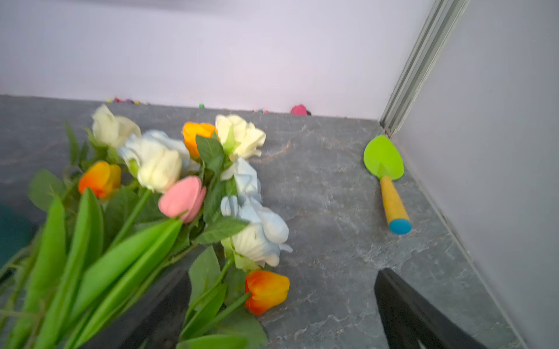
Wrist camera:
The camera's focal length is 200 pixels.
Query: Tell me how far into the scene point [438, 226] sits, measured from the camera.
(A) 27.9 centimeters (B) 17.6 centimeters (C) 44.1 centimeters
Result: A
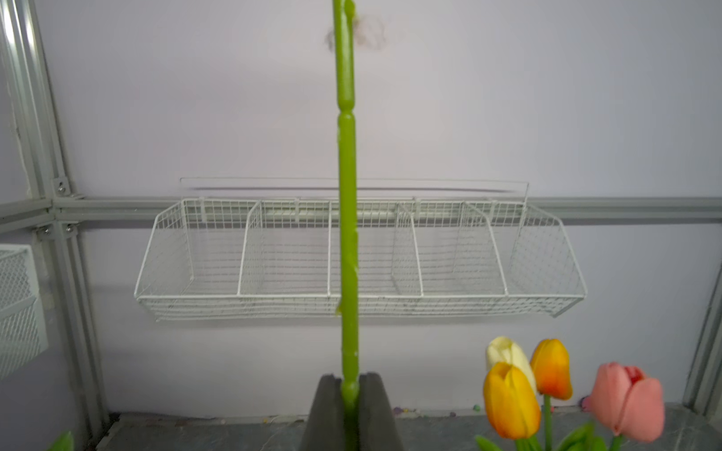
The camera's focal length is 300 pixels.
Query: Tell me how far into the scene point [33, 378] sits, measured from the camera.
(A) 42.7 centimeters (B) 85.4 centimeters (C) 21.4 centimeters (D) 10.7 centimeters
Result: A
